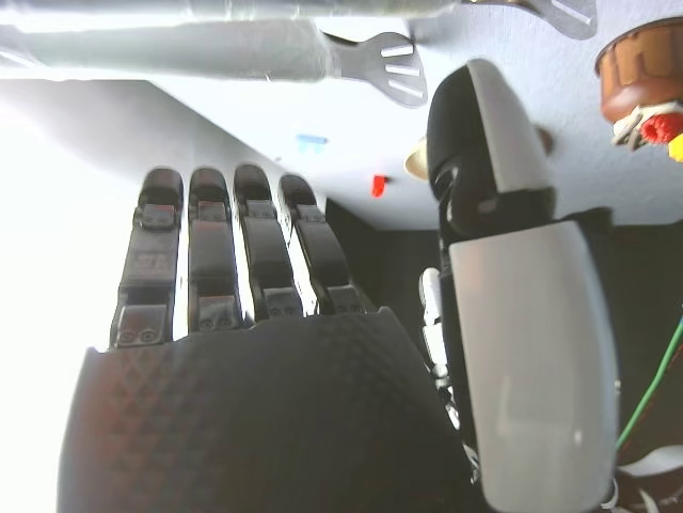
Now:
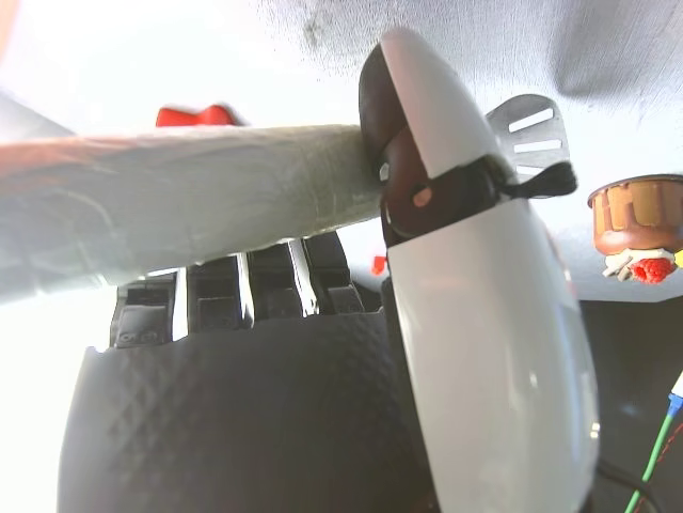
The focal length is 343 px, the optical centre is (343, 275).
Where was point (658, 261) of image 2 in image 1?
[670, 116]
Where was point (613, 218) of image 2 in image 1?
[621, 74]
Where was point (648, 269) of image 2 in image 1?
[659, 125]
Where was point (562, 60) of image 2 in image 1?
out of view
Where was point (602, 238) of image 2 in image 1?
[610, 101]
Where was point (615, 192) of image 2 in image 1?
[623, 46]
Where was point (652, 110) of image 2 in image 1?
out of view
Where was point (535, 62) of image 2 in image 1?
out of view
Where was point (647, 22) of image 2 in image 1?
out of view
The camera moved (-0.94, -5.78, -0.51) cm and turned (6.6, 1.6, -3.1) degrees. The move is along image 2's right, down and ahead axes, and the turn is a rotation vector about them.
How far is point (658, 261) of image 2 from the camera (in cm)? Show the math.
Match in image 1: (670, 116)
Lens distortion: too large to triangulate
Depth: about 22.7 cm
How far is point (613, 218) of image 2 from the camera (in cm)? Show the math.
Match in image 1: (621, 74)
Lens distortion: too large to triangulate
Depth: about 23.9 cm
